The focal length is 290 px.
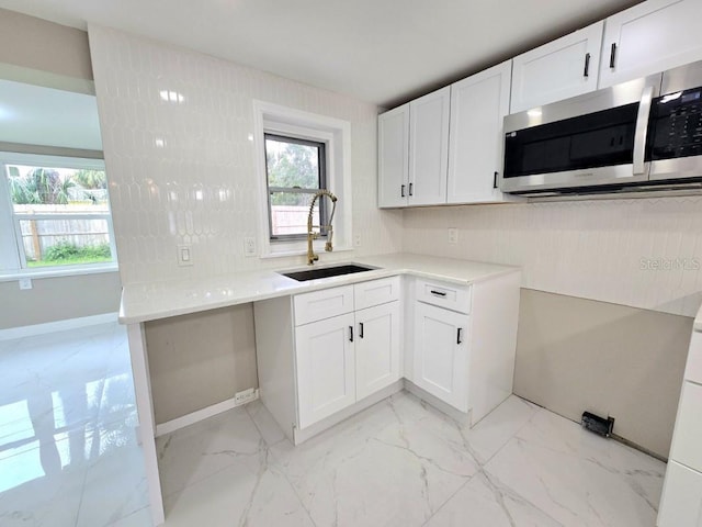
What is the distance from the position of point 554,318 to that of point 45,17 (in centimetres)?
317

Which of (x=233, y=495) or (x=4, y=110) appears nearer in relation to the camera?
(x=233, y=495)

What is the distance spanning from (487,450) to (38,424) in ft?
9.13

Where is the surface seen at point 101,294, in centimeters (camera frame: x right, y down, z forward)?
(-330, 41, 387)

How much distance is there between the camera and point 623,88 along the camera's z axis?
4.09ft

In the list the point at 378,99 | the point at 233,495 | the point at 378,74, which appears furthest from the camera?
the point at 378,99

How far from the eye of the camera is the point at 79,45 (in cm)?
148

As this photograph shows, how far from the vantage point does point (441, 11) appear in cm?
137

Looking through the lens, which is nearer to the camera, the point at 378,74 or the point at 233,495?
the point at 233,495

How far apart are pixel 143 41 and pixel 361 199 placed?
1663 mm

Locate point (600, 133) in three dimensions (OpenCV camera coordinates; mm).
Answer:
(1137, -592, 1333)

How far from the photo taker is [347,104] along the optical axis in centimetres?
234

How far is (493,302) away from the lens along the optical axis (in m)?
1.80

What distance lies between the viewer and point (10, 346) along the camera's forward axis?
3074mm

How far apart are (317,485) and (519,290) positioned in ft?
5.56

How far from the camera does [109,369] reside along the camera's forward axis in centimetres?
263

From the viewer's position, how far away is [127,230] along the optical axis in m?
1.58

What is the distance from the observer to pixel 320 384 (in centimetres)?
169

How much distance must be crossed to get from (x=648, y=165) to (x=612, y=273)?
671 mm

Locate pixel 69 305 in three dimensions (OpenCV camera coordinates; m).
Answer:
(-3.52, 0.53, 3.66)

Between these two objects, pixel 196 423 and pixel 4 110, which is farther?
pixel 4 110

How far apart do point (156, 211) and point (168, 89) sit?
2.23ft

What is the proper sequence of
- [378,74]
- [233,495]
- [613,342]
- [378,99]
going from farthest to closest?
[378,99]
[378,74]
[613,342]
[233,495]
